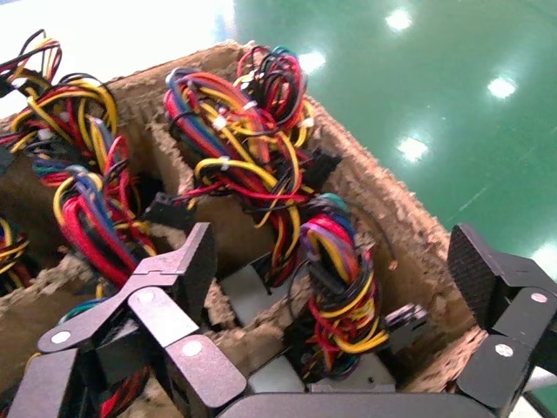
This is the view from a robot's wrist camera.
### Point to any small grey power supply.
(x=359, y=375)

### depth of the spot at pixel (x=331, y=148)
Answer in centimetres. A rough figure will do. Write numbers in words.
Twenty-two centimetres

